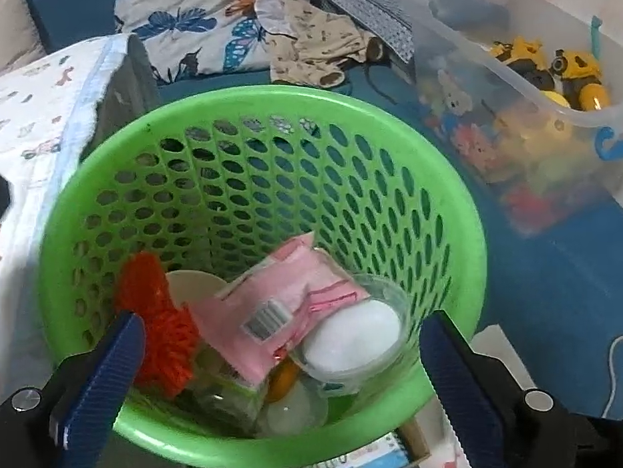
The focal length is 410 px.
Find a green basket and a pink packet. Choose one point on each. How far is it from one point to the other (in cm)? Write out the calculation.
Green basket: pixel (217, 176), depth: about 35.6 cm
Pink packet: pixel (276, 303), depth: about 27.1 cm
Offset across the image: about 10.5 cm
Depth offset = 35.6 - 27.1 = 8.5 cm
Total distance = sqrt(offset across the image^2 + depth offset^2) = sqrt(10.5^2 + 8.5^2) = 13.5 cm
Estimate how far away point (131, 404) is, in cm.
16.6
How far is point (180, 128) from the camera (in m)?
0.314
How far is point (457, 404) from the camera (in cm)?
8.2
